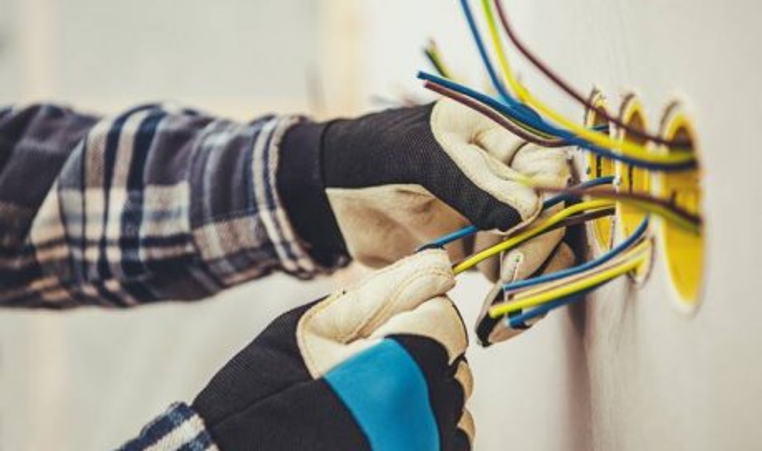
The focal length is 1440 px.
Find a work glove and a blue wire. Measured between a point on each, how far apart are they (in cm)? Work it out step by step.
Work glove: pixel (409, 179), depth ≈ 74.6 cm
Blue wire: pixel (550, 128), depth ≈ 65.0 cm
Gap across the image ≈ 6.5 cm
Depth gap = 74.6 - 65.0 = 9.6 cm
Straight-line distance = sqrt(gap across the image^2 + depth gap^2) = sqrt(6.5^2 + 9.6^2) = 11.6 cm
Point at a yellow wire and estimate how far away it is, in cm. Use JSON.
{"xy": [572, 286], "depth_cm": 62.8}
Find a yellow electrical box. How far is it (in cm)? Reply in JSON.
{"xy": [688, 199], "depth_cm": 59.3}
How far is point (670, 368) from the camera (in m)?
0.595
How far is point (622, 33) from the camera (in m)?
0.653
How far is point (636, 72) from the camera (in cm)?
63.5
